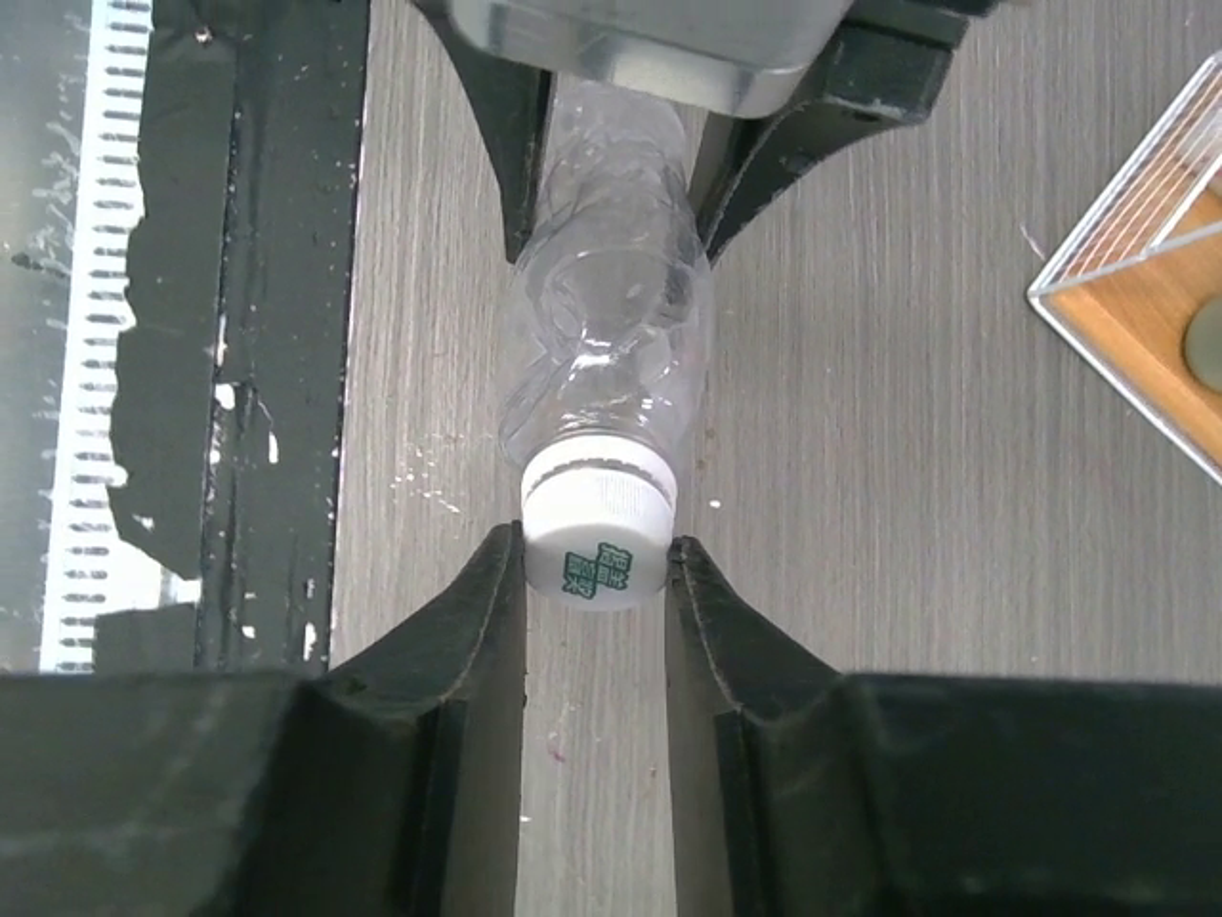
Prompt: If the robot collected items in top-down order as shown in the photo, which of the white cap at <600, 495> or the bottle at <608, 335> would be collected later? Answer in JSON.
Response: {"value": "the white cap"}

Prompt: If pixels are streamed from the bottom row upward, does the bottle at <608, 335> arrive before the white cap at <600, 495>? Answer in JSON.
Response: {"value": "no"}

